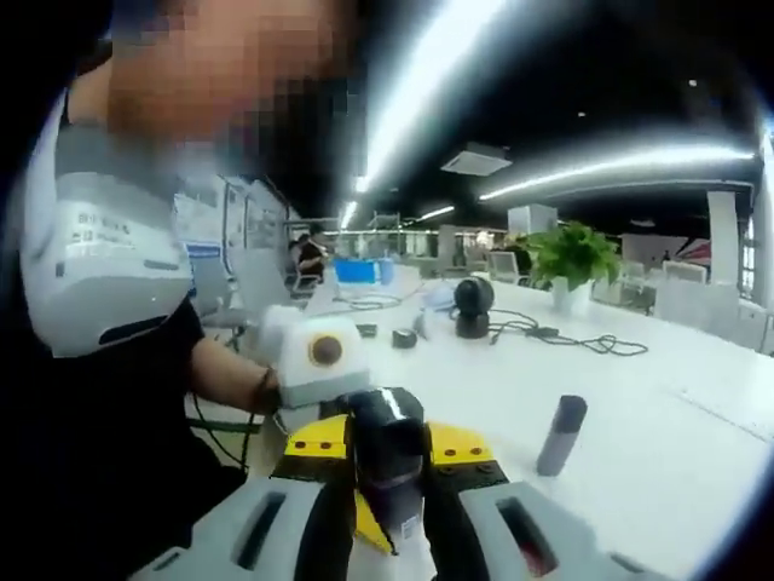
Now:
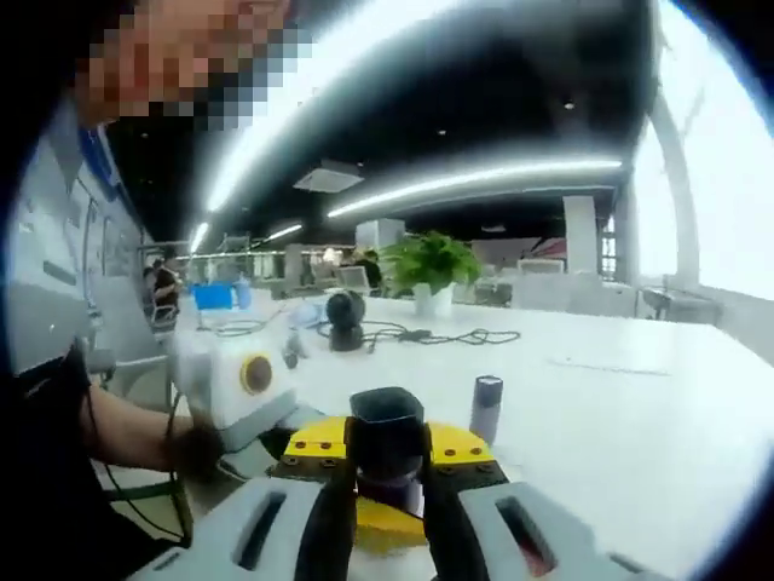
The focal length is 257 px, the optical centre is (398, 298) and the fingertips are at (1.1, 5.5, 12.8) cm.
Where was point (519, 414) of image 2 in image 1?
[604, 448]
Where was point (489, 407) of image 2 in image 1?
[566, 433]
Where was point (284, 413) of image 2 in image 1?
[349, 390]
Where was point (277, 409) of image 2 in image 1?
[342, 385]
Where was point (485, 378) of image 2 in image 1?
[570, 397]
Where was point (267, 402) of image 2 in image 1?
[333, 376]
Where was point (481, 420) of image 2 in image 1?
[555, 447]
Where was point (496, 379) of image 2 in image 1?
[580, 401]
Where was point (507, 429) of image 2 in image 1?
[582, 461]
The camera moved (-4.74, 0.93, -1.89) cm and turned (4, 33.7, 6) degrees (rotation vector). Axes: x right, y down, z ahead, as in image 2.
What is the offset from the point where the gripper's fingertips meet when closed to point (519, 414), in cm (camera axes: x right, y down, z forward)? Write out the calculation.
Match in image 1: (604, 448)
Lens distortion: too large to triangulate
Depth by eye ≈ 28.1 cm
Right of the camera ≈ 15.6 cm
Down from the camera ≈ 15.0 cm
From the fingertips = (right, down, depth) − fingertips = (15.6, 15.0, 28.1) − (1.1, 5.5, 12.8) = (14.5, 9.5, 15.3) cm
Is that point where the fingertips would close? no
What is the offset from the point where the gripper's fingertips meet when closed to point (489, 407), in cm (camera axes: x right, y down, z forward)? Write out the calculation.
Match in image 1: (566, 433)
Lens distortion: too large to triangulate
Depth by eye ≈ 22.4 cm
Right of the camera ≈ 8.8 cm
Down from the camera ≈ 10.6 cm
From the fingertips = (right, down, depth) − fingertips = (8.8, 10.6, 22.4) − (1.1, 5.5, 12.8) = (7.7, 5.1, 9.6) cm
Is that point where the fingertips would close? no
